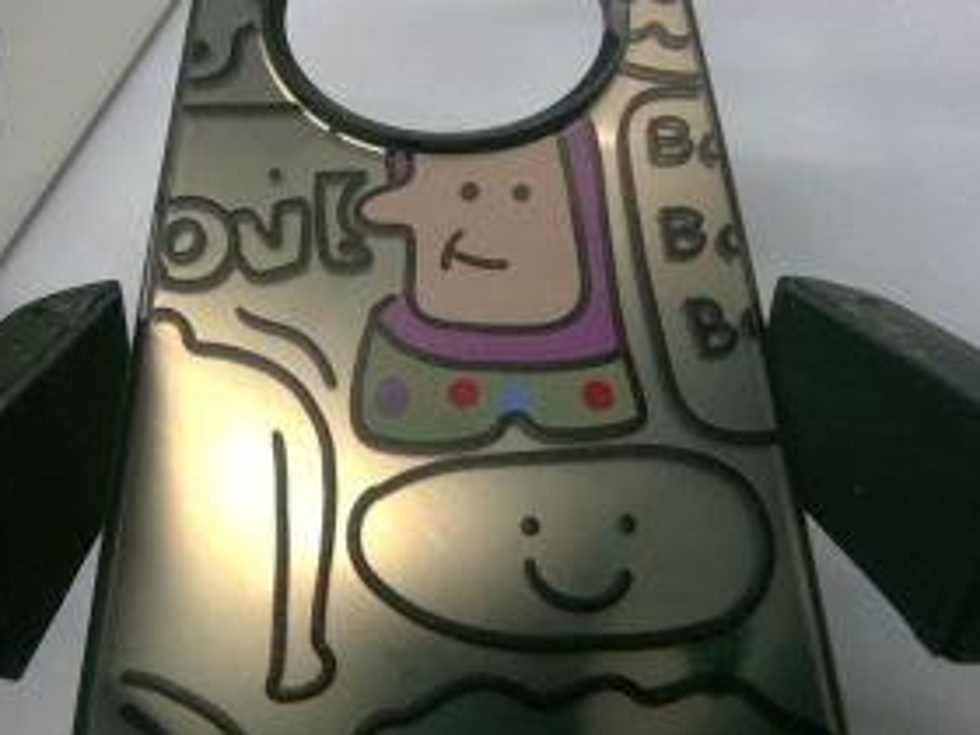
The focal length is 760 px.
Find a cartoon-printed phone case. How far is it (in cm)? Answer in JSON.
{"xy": [456, 554], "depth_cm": 7.4}
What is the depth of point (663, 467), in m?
0.078
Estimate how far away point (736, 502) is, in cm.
7.6
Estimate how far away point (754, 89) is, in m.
0.171
